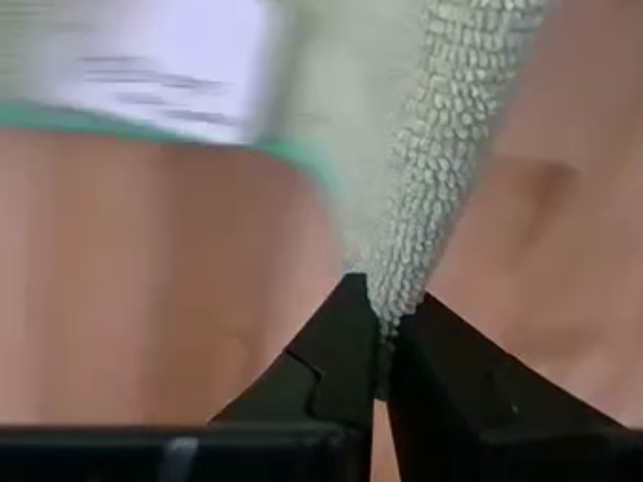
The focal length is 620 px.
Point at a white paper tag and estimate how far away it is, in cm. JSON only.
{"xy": [161, 42], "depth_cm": 14.0}
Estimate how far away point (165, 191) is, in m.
0.160
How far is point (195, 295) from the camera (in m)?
0.178
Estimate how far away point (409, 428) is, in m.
0.080
